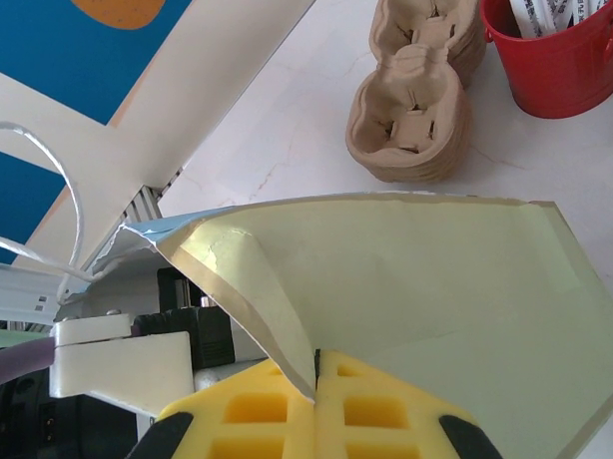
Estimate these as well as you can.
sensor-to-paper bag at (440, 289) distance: 140 millimetres
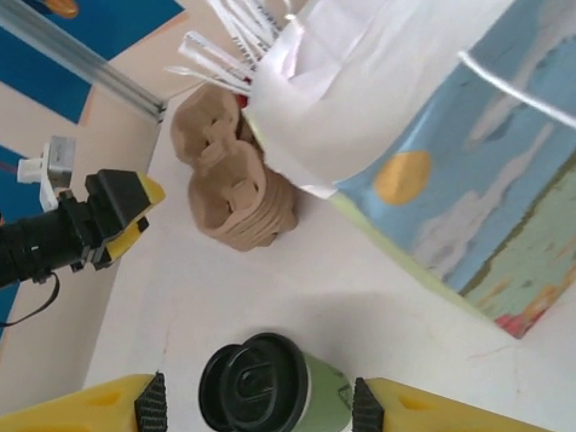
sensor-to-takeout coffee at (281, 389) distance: 364 millimetres
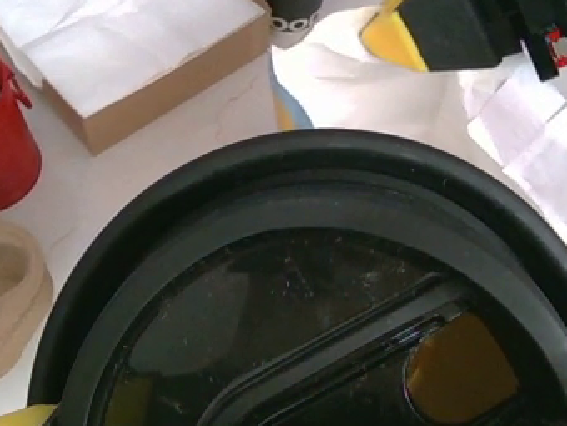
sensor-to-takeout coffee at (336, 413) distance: 87 millimetres
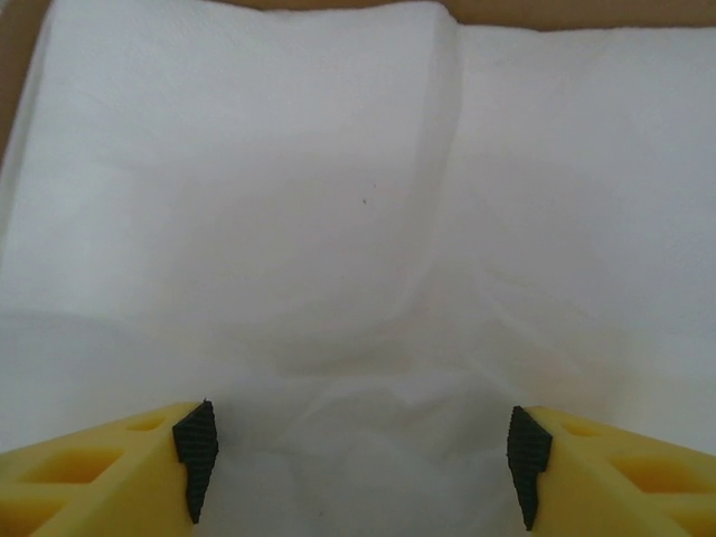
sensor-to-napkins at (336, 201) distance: 108 millimetres
